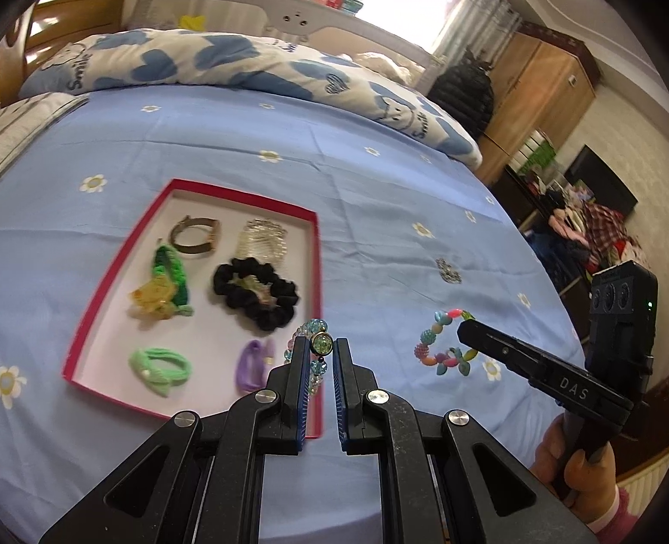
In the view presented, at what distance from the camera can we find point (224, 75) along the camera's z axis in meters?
0.597

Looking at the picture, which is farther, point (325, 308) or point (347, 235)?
point (347, 235)

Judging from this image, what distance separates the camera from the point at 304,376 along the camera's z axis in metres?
0.094

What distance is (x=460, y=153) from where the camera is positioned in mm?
1080

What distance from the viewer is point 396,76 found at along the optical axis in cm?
133.2

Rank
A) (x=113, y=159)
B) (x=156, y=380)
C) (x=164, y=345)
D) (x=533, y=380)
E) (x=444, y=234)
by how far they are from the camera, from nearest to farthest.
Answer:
(x=533, y=380) < (x=156, y=380) < (x=164, y=345) < (x=113, y=159) < (x=444, y=234)

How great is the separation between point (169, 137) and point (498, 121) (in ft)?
8.064

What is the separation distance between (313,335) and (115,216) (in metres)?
0.307

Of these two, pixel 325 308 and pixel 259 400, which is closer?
pixel 259 400

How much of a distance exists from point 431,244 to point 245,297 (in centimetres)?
38.3

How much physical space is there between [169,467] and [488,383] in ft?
1.304

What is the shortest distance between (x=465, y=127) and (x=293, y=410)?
2.515 m

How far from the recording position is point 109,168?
28.0cm

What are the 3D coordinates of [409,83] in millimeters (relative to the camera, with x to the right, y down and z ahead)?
(508, -1239, 1374)

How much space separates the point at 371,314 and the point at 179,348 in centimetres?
21.8

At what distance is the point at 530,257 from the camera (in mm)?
736

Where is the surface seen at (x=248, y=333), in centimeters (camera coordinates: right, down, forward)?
(-8.1, 5.8, 23.7)

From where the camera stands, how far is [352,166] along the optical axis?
1.854 feet

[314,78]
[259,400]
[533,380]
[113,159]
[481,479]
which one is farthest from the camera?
[314,78]

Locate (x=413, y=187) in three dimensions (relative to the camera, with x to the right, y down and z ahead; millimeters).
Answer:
(205, -217, 640)

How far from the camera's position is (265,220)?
1.139 feet

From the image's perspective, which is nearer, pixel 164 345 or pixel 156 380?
pixel 156 380

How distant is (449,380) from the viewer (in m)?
0.295
